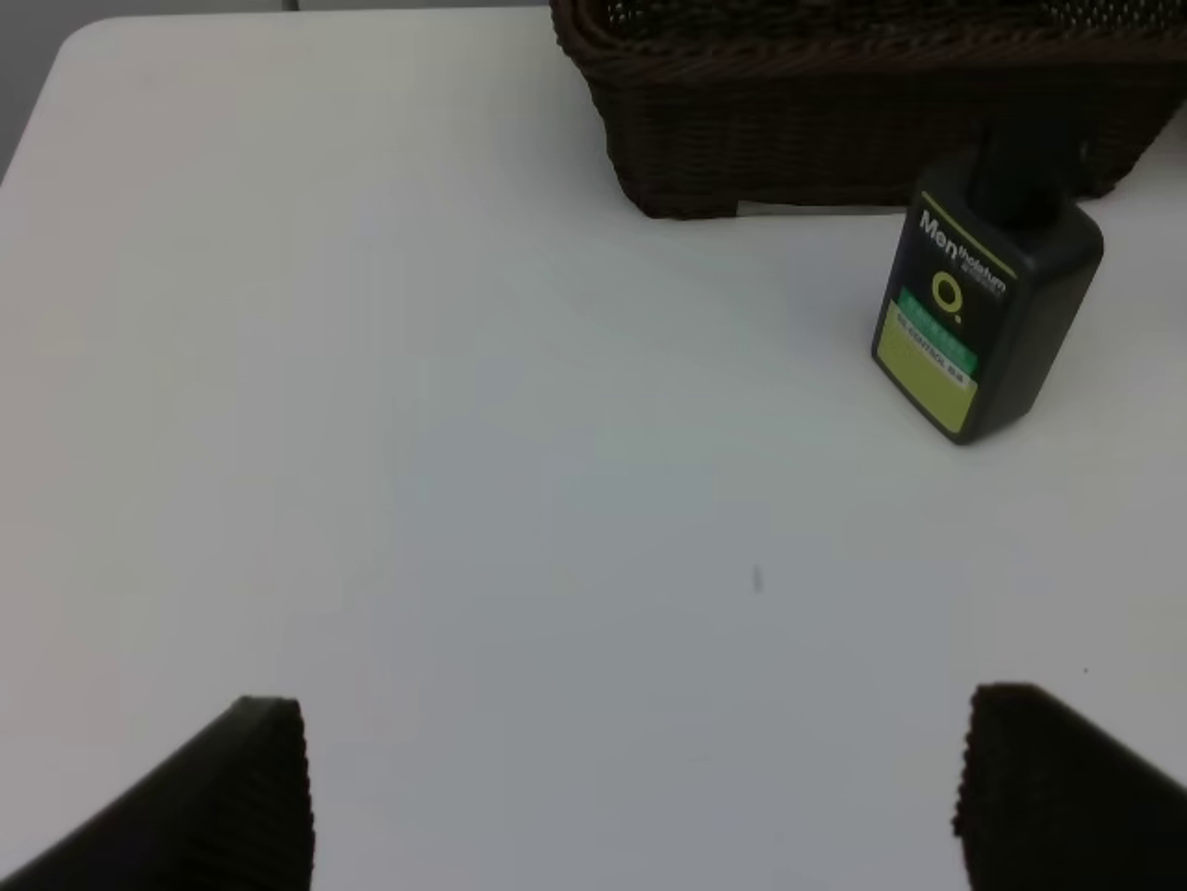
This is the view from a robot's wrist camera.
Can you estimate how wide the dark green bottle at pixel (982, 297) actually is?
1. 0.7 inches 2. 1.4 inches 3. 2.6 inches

3

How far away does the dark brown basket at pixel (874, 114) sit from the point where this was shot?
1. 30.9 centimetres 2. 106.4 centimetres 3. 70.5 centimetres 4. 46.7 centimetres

4

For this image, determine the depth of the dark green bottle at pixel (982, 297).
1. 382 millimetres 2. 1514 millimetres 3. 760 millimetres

1

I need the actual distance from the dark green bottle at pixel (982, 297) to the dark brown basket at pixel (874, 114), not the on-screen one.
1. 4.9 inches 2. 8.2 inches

1

